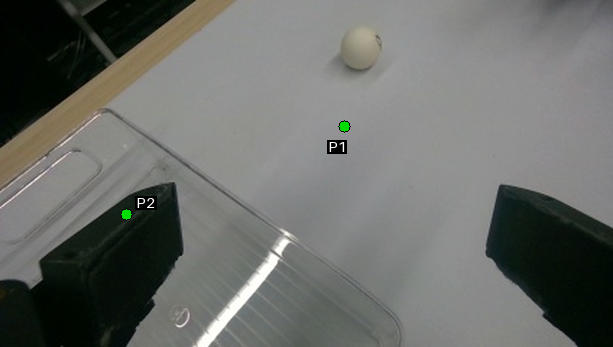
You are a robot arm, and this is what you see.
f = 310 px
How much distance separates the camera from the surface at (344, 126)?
0.298 metres

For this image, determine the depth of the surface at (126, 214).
0.070 metres

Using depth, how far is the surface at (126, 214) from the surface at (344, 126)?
0.247 metres

